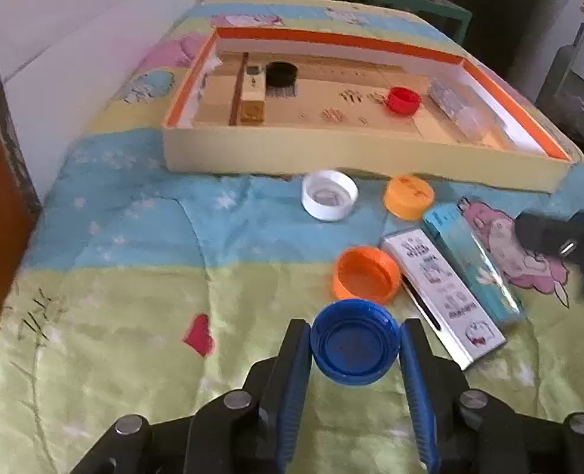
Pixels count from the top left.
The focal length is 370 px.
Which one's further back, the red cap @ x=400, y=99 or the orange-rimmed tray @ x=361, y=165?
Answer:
red cap
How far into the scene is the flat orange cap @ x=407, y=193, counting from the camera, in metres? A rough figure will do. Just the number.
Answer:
0.20
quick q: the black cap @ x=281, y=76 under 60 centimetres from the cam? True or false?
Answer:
true
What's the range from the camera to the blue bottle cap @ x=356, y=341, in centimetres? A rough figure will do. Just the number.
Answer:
12
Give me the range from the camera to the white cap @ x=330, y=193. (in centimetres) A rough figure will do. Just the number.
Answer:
21
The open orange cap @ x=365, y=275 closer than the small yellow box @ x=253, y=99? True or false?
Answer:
true
